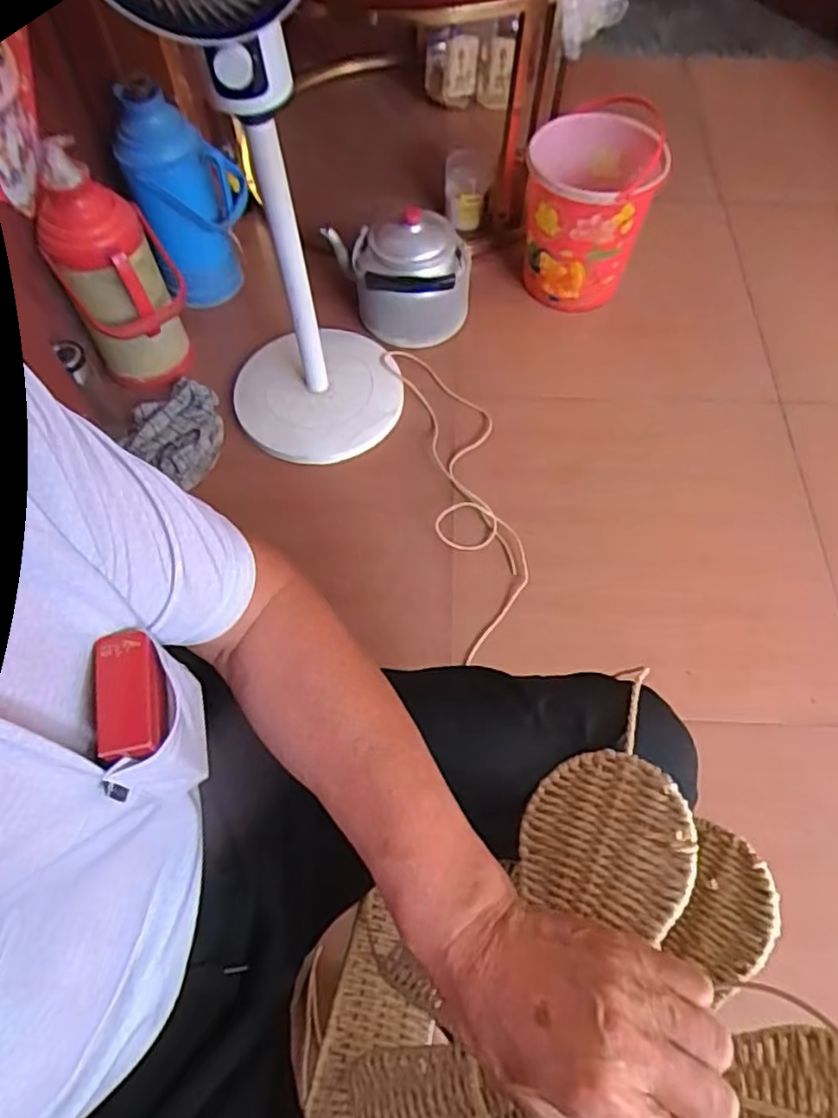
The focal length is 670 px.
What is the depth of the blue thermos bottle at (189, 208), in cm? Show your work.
Endpoints: (124, 81), (236, 295)
True size ≈ 41.1 cm
Size in the image = √((236 − 124)² + (295 − 81)²) = 242 px
Distance from the camera = focal length × true size / size in the image = 670 × 41.1 / 242 = 113.8 cm
